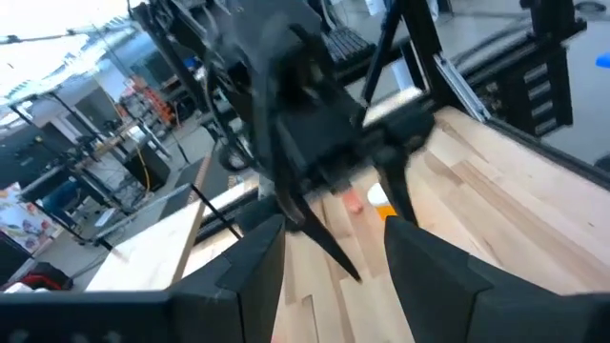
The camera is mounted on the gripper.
### Does the white cap @ x=374, y=194 lie on the left-hand or right-hand side of the gripper?
right

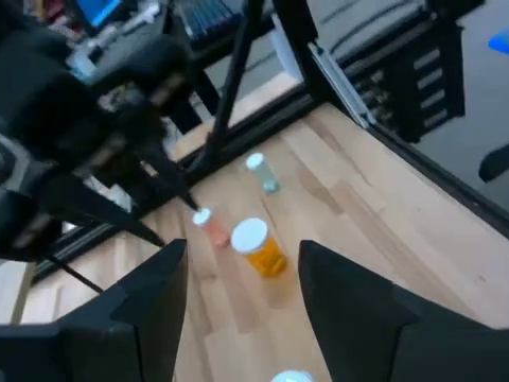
### Does the orange bottle @ x=253, y=243 lie on the left-hand or right-hand side of the gripper?
right

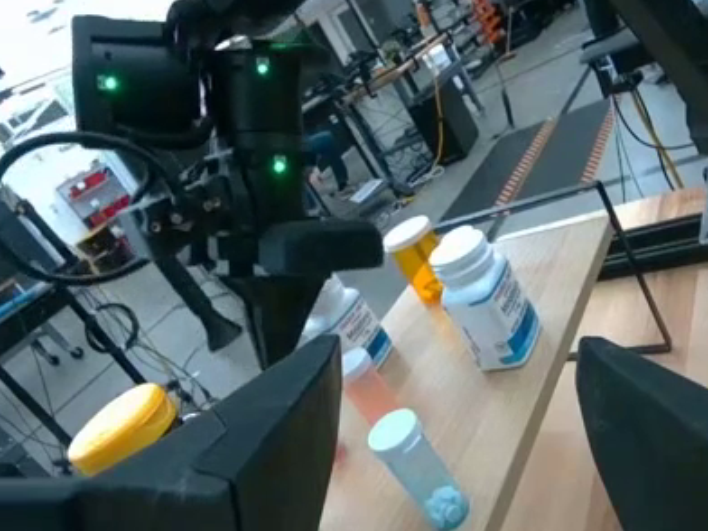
### Does the white cap @ x=396, y=432 lie on the left-hand or right-hand side of the gripper?
left

